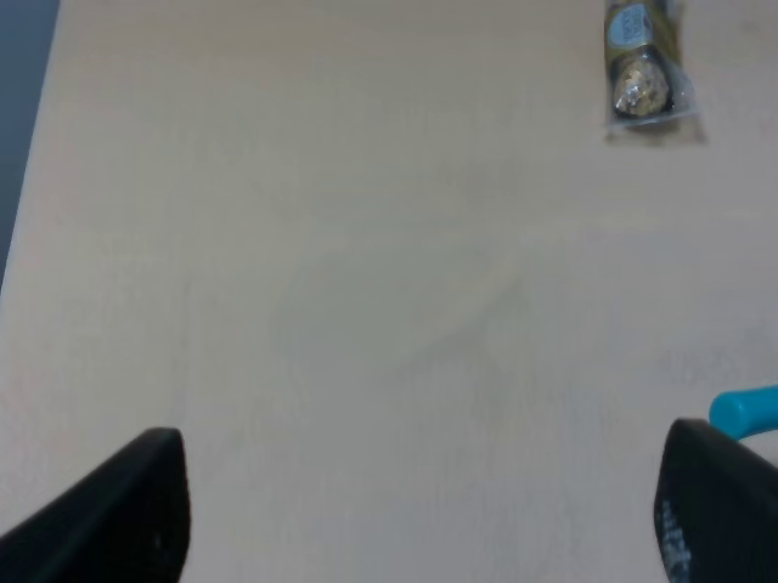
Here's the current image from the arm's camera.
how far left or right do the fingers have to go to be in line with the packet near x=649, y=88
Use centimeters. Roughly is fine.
Right by 16 centimeters

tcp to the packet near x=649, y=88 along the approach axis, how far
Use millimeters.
369 millimeters

